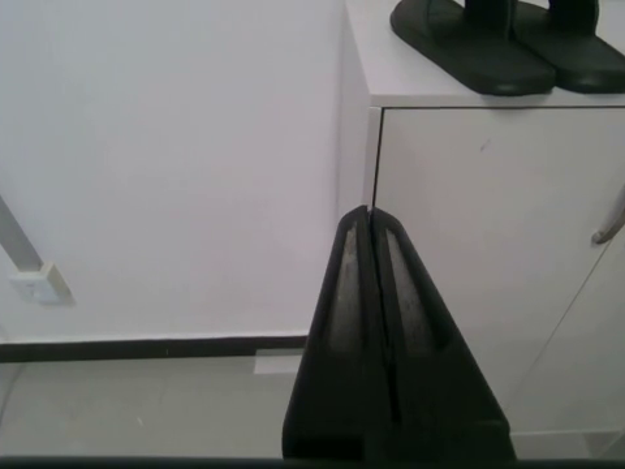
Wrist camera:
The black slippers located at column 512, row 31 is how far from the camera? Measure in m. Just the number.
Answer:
0.315
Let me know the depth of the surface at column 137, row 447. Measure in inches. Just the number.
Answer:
28.6
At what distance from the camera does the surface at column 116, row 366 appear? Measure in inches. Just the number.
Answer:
32.9
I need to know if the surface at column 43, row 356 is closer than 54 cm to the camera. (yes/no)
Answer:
No.
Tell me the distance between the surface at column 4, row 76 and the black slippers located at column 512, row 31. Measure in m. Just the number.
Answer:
0.540
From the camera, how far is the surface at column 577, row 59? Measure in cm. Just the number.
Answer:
27.6
